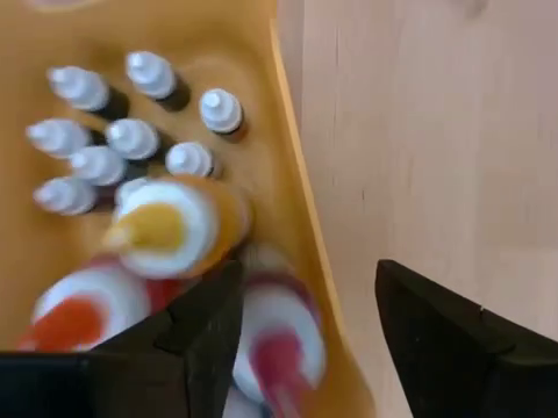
### Horizontally, is the yellow-capped bottle on the left of the gripper? Answer in JSON.
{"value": true}

### which direction does the white round cap at pixel (151, 76) need to go to line up with the gripper, right or left as seen in the picture? Answer in JSON.
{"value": "right"}

### From what you can see on screen, is the white round cap at pixel (151, 76) up or down from the yellow-capped bottle? Answer in JSON.
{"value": "up"}

### If the gripper moves 3.8 cm straight forward, do its fingertips undershoot the position level with the white round cap at pixel (151, 76)? Answer in JSON.
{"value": true}

### Judging by depth from the camera, is the white round cap at pixel (151, 76) closer or farther than the yellow-capped bottle? Answer in JSON.
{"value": "farther"}

